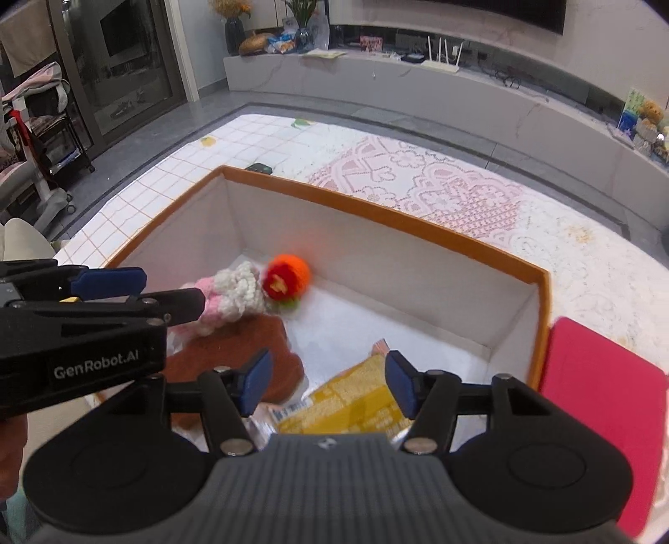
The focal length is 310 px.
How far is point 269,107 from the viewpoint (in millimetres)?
1642

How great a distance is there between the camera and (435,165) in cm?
44.8

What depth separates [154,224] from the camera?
0.730 ft

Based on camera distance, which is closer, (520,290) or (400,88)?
(520,290)

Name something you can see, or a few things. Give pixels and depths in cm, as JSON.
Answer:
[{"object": "ball", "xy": [289, 276], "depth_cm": 27.6}, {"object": "box", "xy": [376, 218], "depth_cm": 22.0}, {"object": "pink toy", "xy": [228, 293], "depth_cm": 23.7}, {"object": "yellow packet", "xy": [356, 406], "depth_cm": 20.3}]

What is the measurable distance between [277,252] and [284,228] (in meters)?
0.044

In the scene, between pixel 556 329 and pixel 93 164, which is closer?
pixel 556 329

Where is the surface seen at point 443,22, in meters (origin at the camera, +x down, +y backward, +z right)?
(-1.326, -1.119, 0.582)

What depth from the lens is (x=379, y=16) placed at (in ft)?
4.156

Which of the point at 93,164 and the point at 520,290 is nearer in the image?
the point at 520,290

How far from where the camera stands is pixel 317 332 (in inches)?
10.91

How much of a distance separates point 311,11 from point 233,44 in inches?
26.10

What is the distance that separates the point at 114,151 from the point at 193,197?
2.022 metres

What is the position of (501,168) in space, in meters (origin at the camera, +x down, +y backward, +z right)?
(-0.480, -1.139, 0.734)

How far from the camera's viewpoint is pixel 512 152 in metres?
1.224

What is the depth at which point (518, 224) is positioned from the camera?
35.9 cm

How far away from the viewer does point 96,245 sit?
15.17 inches

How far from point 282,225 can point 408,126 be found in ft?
4.498
